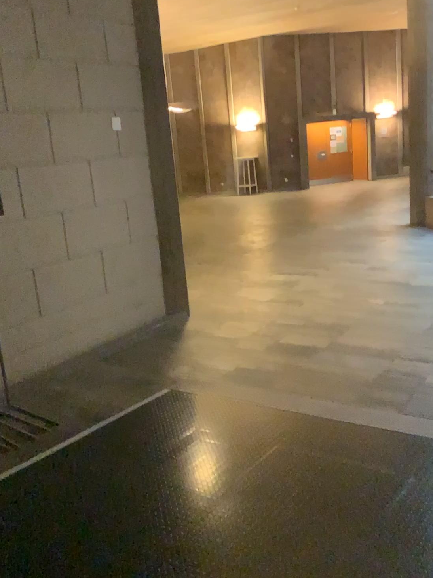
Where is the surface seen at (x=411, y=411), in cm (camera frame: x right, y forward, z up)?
(120, 387, -75)

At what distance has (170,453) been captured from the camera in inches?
137

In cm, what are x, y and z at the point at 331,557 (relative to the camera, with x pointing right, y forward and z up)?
(45, 248, -105)

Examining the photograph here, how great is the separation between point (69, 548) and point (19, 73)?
3.56m

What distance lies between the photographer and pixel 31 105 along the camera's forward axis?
4.89 metres

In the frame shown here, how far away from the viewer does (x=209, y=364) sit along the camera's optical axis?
498cm

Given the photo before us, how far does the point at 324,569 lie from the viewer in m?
2.41

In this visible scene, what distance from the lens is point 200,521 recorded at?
2780 millimetres

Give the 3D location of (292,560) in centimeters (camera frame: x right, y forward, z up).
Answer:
(30, 247, -106)

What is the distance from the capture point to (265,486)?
121 inches

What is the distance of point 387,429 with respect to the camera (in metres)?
3.65

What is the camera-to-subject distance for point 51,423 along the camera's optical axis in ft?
13.4

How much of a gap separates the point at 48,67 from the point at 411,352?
3.62 m

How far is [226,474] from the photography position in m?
3.20
